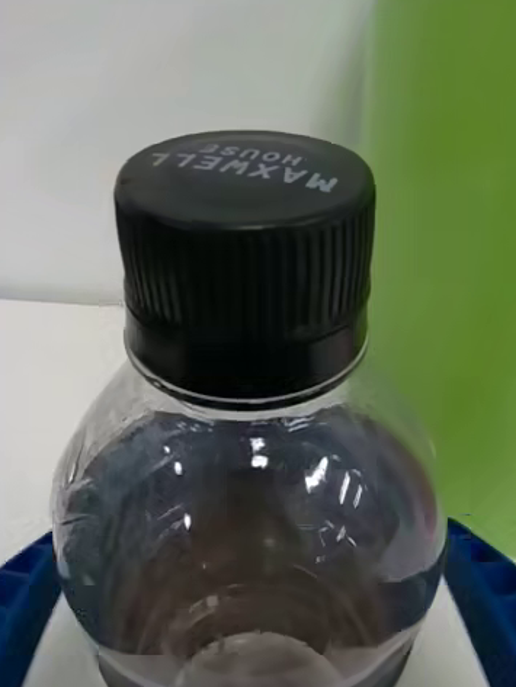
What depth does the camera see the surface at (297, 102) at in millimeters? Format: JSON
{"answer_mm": 298}
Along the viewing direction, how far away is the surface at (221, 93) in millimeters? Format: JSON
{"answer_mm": 302}
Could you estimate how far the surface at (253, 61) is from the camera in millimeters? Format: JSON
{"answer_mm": 291}
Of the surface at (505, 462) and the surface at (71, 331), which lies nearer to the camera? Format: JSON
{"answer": "surface at (505, 462)"}
